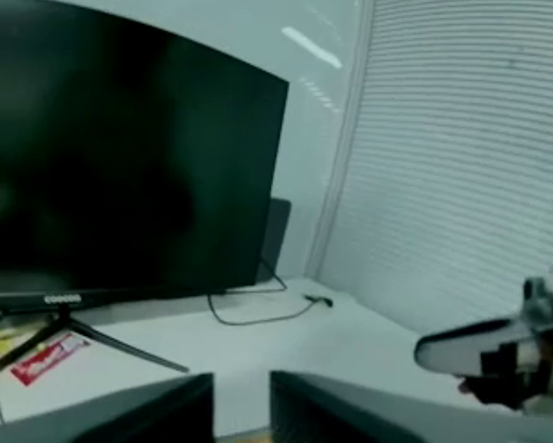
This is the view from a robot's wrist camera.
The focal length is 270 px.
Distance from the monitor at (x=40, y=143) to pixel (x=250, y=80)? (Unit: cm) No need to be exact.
32 centimeters
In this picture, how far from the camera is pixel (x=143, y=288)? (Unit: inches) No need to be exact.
14 inches
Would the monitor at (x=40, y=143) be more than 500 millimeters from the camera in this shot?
no
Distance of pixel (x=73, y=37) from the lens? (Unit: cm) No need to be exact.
23 centimeters
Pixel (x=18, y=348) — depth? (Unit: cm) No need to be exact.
25 centimeters
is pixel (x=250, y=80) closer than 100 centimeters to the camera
yes
